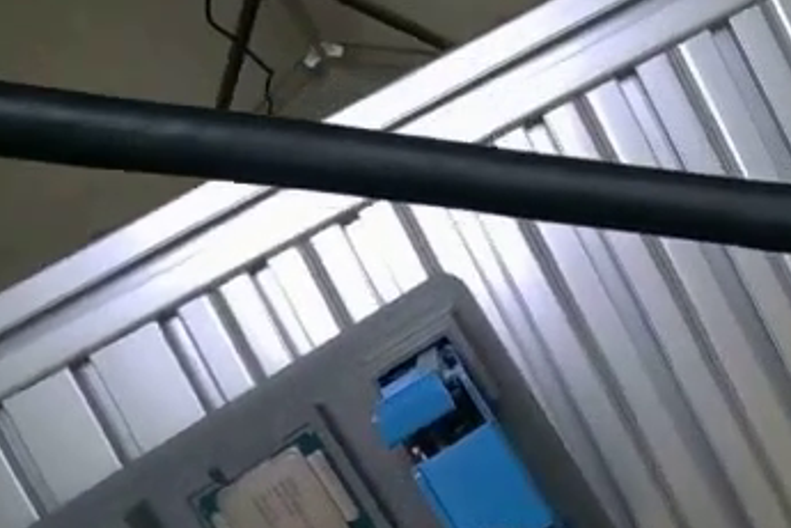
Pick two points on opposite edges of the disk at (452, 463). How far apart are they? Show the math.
Real size ≈ 2.1 cm
Opposite edges: (419, 484), (502, 432)
Size in the image = √((502 − 419)² + (484 − 432)²) = 98 px
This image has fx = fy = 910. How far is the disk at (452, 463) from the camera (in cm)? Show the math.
Distance = focal length × real size / size in the image = 910 × 2.1 / 98 = 19.5 cm
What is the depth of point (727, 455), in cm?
35.3
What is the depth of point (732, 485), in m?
0.354
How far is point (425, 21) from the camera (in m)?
1.210
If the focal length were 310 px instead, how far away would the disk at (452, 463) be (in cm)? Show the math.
Distance = focal length × real size / size in the image = 310 × 2.1 / 98 = 6.6 cm
